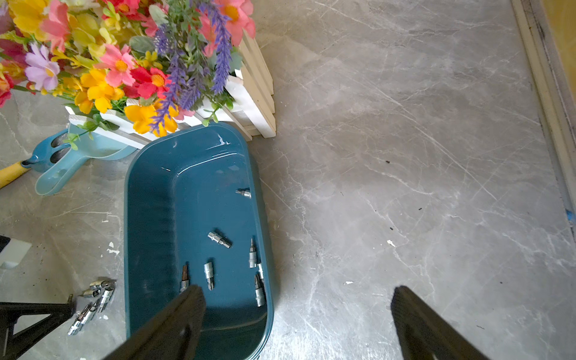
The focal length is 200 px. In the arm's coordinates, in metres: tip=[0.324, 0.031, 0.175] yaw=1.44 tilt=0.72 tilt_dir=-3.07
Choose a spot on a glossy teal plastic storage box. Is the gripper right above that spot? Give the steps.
Glossy teal plastic storage box: pixel (189, 171)
Spot straight below the gripper: (319, 257)
Offset right in the picture ≈ -0.197 m
Offset up in the picture ≈ 0.113 m
Picture right, in the arm's axes = (cos(yaw), sin(yaw)) = (cos(1.44), sin(1.44)) = (0.130, 0.991)
Picture up, in the arm's axes = (-sin(yaw), cos(yaw)) = (-0.991, 0.130)
Move = offset right * picture right + offset up * picture up = -0.197 * (0.130, 0.991) + 0.113 * (-0.991, 0.130) = (-0.138, -0.181) m
Target = tip + move = (0.324, 0.031) + (-0.138, -0.181) = (0.186, -0.150) m
Distance to move = sqrt((-0.138)^2 + (-0.181)^2) = 0.228 m
Lined up (within 0.02 m)? 0.228 >= 0.02, so no
